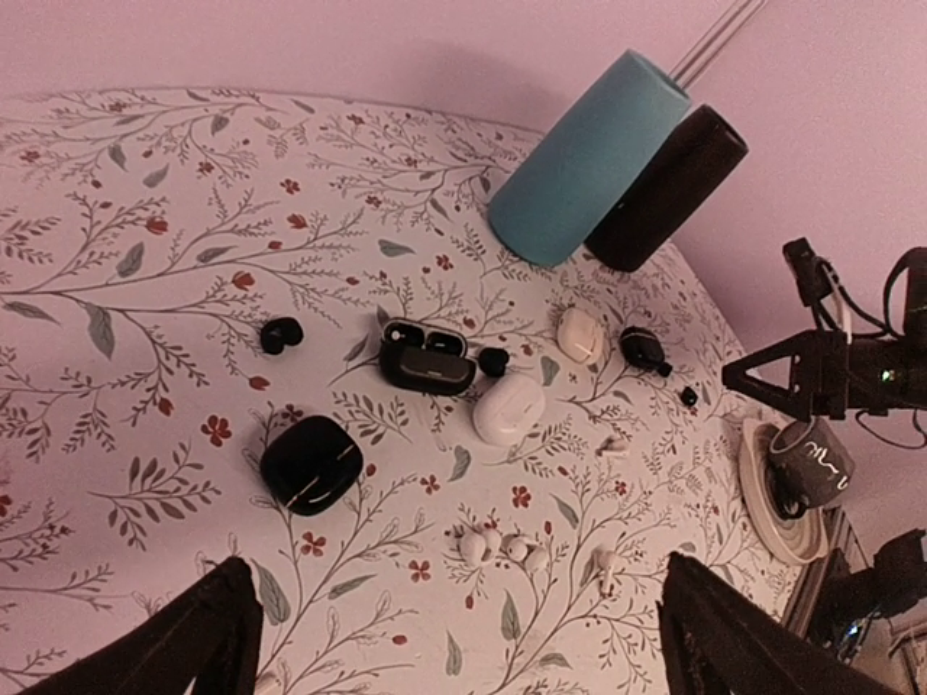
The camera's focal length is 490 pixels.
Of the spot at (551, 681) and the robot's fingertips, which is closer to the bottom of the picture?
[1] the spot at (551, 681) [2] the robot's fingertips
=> [1]
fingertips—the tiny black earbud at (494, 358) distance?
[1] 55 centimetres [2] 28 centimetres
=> [2]
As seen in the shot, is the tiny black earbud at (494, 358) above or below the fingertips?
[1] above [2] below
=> [1]
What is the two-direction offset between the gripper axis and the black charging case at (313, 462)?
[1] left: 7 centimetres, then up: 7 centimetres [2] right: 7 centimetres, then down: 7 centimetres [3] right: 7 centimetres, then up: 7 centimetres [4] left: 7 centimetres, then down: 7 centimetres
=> [4]
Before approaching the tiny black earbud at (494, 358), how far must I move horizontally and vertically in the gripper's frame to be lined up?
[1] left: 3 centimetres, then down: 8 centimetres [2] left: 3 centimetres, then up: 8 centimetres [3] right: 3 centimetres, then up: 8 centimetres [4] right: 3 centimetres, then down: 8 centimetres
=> [4]
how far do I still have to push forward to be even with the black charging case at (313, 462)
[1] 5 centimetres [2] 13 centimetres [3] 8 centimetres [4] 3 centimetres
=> [2]
